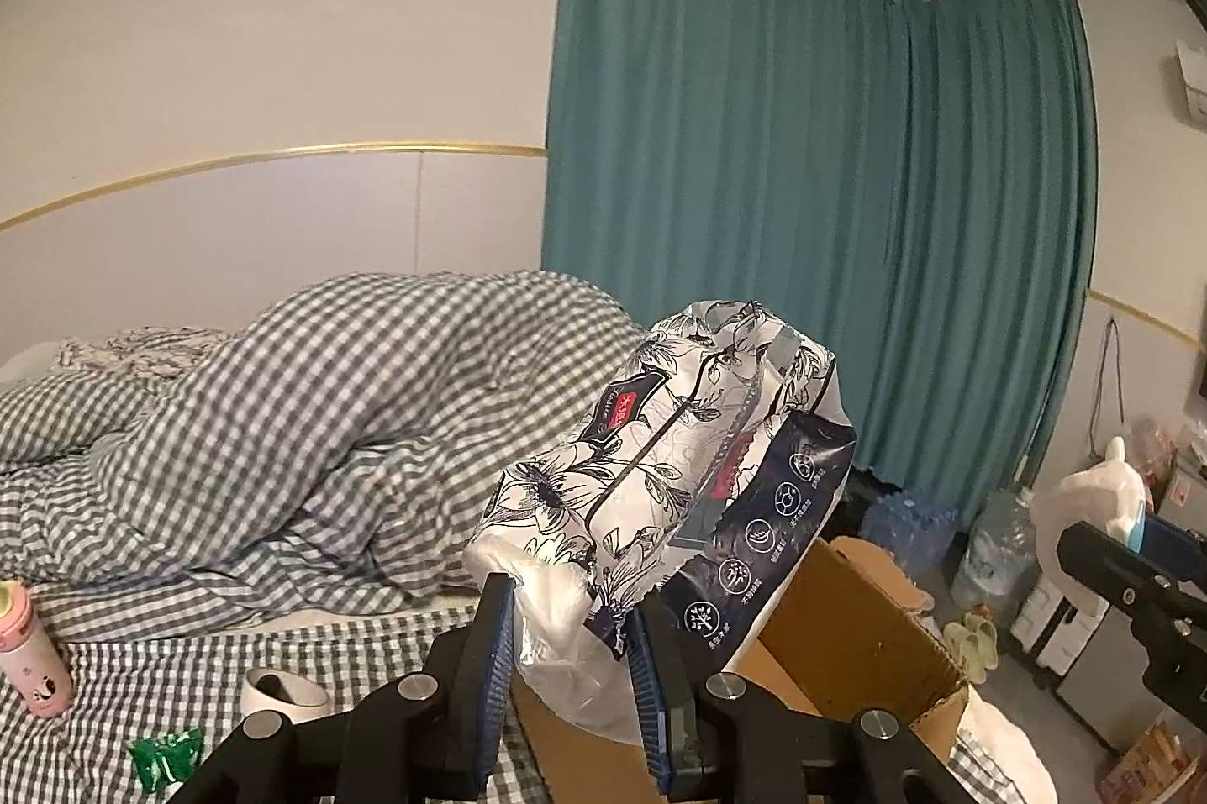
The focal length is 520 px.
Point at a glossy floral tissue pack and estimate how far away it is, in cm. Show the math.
Position in the image: (701, 476)
Edges: (583, 421), (770, 612)
Size in pixels = √((770 - 583)² + (612 - 421)²) = 267 px
Real size ≈ 7.7 cm
Distance from the camera = focal length × real size / size in pixels = 520 × 7.7 / 267 = 15.0 cm
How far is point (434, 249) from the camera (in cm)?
121.6
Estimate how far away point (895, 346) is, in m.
1.931
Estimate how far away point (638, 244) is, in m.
1.464
